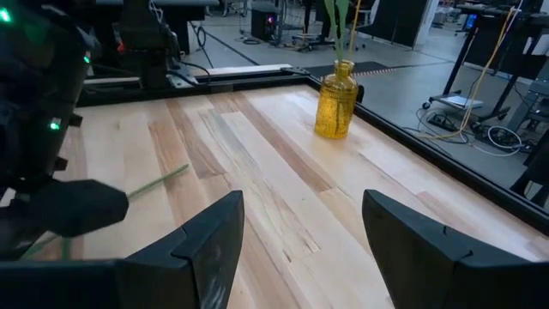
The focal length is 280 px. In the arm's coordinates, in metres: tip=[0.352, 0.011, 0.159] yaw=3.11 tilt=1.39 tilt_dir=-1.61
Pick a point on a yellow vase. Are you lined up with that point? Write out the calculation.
Yellow vase: at (340, 85)
Going straight down, the gripper lands: below the picture
Gap right in the picture ≈ 0.095 m
Gap up in the picture ≈ 0.375 m
Picture right, in the arm's axes = (cos(yaw), sin(yaw)) = (cos(3.11), sin(3.11)) = (-1.000, 0.032)
Picture up, in the arm's axes = (-sin(yaw), cos(yaw)) = (-0.032, -1.000)
Move = gap right * picture right + gap up * picture up = 0.095 * (-1.000, 0.032) + 0.375 * (-0.032, -1.000) = (-0.107, -0.372) m
Target = tip + move = (0.352, 0.011) + (-0.107, -0.372) = (0.245, -0.361) m
Distance to move = sqrt((-0.107)^2 + (-0.372)^2) = 0.387 m
Lined up (within 0.02 m)? 0.387 >= 0.02, so no
